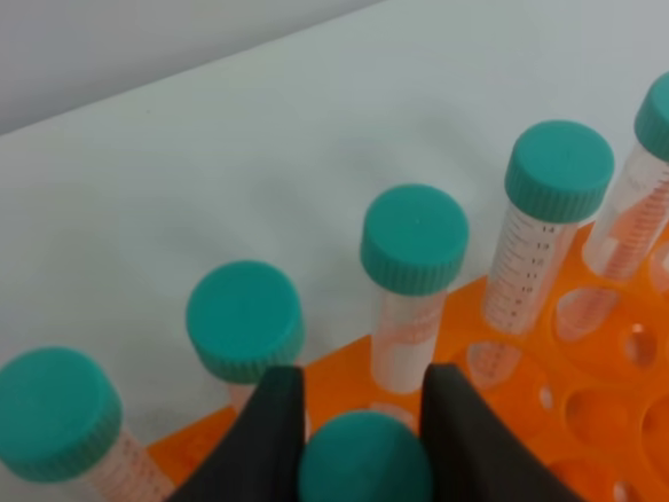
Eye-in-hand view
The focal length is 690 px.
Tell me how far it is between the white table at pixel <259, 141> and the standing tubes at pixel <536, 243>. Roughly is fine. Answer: 20 cm
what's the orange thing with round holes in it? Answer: a tube rack
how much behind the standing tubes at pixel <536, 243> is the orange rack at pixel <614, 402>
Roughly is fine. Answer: 3 cm
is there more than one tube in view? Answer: yes, there are several
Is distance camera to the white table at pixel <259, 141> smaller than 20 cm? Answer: nope
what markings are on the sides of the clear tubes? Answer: they have small graduation lines running up the side.
